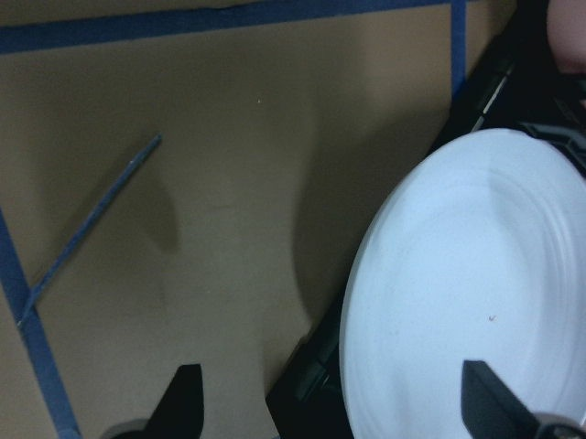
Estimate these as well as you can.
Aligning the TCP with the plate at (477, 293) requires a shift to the right.
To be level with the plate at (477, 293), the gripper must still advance eight centimetres.
